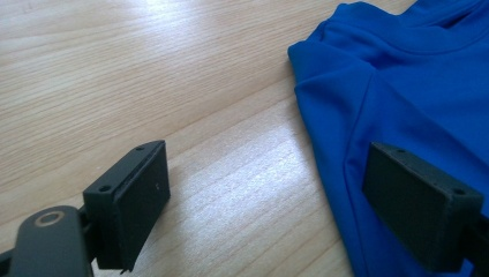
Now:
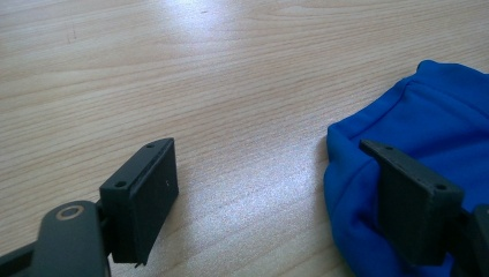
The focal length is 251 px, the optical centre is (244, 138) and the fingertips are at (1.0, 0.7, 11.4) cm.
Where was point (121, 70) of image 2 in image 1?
[80, 33]
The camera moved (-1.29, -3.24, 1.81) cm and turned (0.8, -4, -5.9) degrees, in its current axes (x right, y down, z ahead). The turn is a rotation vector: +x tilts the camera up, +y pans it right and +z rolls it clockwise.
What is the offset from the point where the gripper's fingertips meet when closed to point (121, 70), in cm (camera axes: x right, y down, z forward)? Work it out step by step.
Match in image 1: (80, 33)
Lens distortion: small
Without the rotation = (80, 33) rotated by (-0.8, 4, 5.9) degrees = (116, 27)
Parallax in y = 27 − 70 = -43 px
Pixels from centre = 27 − 138 = -111 px
Depth = (focal length × move down − pixels from centre × move ahead) / parallax = (251 × (-3.24) − (-111) × 1.81) / (-43) = (-813.24 − (-200.91)) / (-43) = -612.33 / (-43) = 14.2 cm
Right of the camera = (x − centre x) × depth / focal length = (121 − 244) × 14.2 / 251 = -7.0 cm
Down from the camera = (y − centre y) × depth / focal length = (70 − 138) × 14.2 / 251 = -3.8 cm
Offset = (right, down, depth) − fingertips = (-7.0, -3.8, 14.2) − (1.0, 0.7, 11.4) = (-8.0, -4.5, 2.8) cm
If I closed now, would that point be between the fingertips? no
